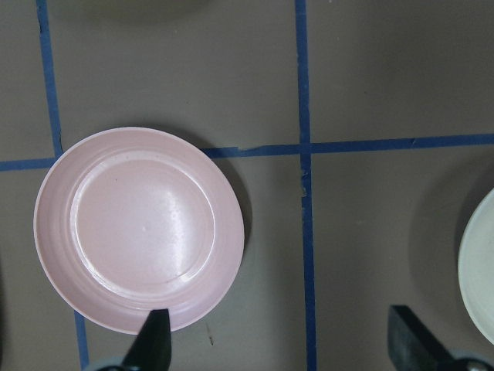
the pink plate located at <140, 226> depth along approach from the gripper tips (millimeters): 201
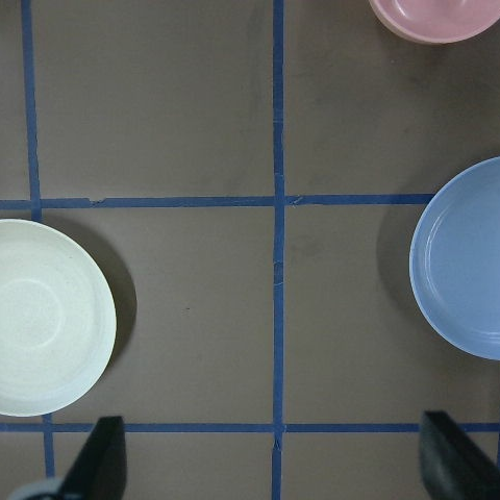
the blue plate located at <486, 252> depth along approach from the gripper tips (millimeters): 326
